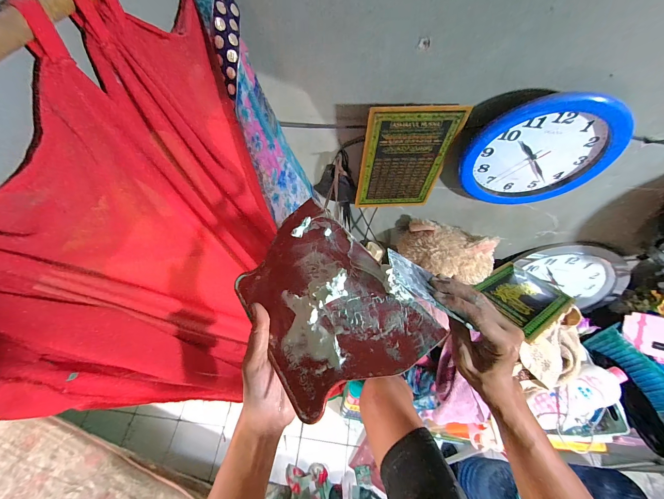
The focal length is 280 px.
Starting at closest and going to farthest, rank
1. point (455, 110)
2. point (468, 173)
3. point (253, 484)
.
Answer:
1. point (253, 484)
2. point (455, 110)
3. point (468, 173)

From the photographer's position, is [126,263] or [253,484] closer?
[253,484]

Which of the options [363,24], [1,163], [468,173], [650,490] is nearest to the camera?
[1,163]

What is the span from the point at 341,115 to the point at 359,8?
18.3cm

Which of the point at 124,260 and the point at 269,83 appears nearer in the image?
the point at 124,260

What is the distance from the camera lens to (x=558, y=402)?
2.487 ft

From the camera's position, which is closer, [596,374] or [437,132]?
[437,132]

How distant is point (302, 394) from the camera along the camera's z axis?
0.807 feet

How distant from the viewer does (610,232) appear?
2.525 ft

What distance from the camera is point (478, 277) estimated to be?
78.6cm

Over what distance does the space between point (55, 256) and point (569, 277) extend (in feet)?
4.107

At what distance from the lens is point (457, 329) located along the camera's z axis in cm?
29.4

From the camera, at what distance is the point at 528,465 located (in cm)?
30.6

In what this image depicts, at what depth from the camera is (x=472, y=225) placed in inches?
33.27

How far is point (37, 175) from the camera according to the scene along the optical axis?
0.721 ft

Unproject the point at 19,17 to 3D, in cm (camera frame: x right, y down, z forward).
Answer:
(-21.9, -16.3, 19.6)

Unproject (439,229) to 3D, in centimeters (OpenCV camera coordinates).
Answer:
(30.2, -5.5, 78.0)

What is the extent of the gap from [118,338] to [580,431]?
1.178 metres

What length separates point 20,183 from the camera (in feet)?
0.687

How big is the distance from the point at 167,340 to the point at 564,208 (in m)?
0.939

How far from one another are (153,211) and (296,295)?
20.9cm

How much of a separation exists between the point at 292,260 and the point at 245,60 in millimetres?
354

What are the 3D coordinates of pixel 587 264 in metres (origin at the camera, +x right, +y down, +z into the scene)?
(0.807, 0.048, 0.880)
